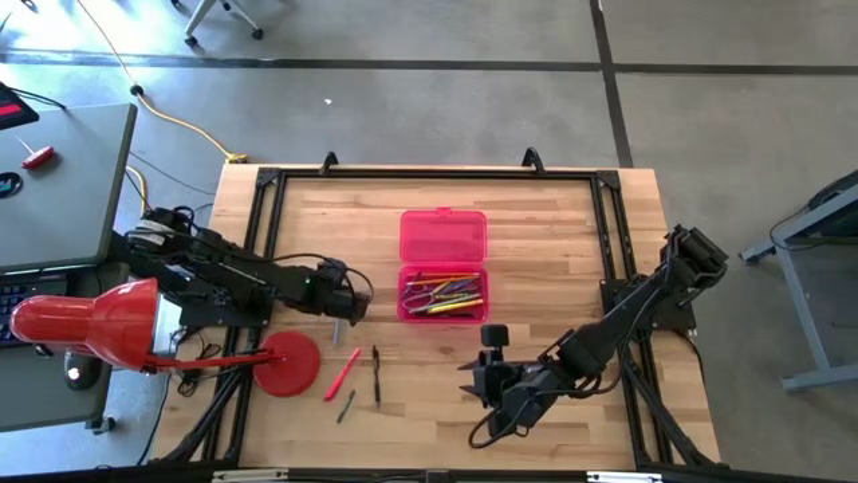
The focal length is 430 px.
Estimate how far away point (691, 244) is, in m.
0.669
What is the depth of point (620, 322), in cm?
63.4
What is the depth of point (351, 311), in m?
0.850
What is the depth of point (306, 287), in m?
0.806
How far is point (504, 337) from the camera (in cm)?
76.6
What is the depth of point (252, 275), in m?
0.744
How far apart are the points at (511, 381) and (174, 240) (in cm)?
60.4
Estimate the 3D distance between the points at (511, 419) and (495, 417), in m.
0.038
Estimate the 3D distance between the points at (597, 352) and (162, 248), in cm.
69.5
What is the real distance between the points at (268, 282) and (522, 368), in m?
0.464
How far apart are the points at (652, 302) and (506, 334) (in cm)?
25.1
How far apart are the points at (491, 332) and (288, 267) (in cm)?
38.7
